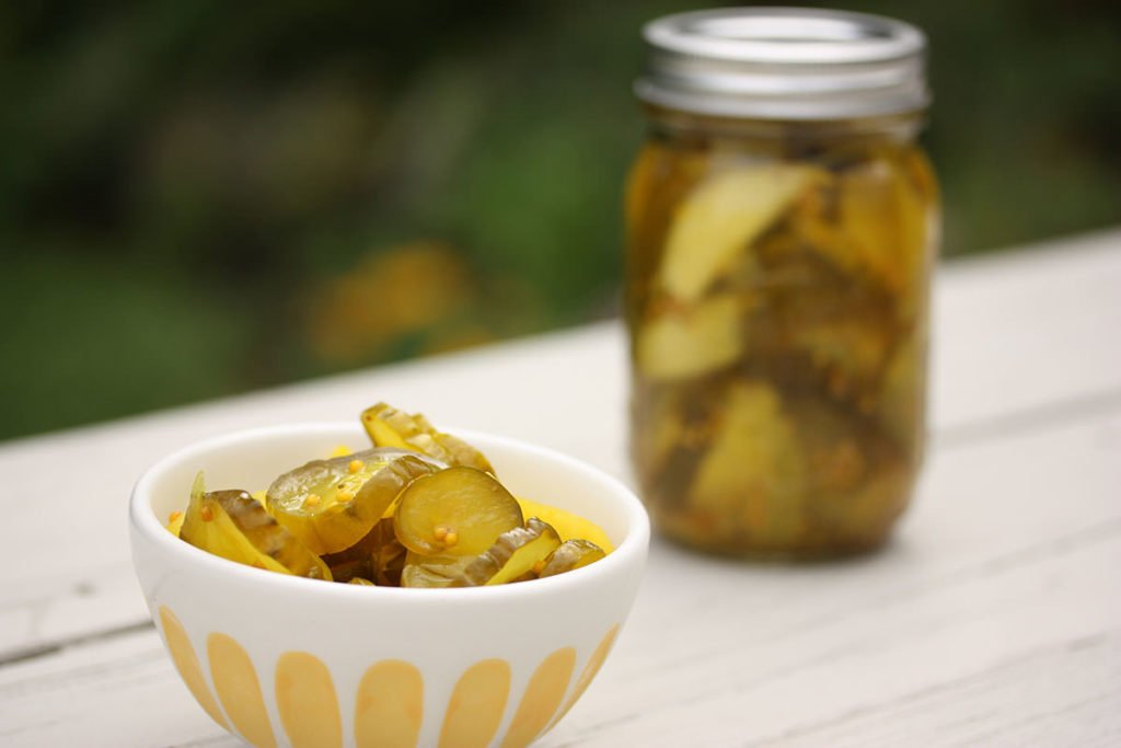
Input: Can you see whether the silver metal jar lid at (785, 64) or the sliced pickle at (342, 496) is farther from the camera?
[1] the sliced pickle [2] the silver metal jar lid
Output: [2] the silver metal jar lid
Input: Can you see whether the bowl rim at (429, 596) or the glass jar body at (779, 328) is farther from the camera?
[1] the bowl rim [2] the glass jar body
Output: [2] the glass jar body
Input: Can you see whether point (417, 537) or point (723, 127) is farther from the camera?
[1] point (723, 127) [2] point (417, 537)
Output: [1] point (723, 127)
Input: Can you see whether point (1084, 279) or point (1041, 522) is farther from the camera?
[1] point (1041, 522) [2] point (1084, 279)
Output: [2] point (1084, 279)
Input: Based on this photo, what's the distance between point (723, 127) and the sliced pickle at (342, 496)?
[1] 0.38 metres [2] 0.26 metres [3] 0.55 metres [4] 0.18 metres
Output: [4] 0.18 metres
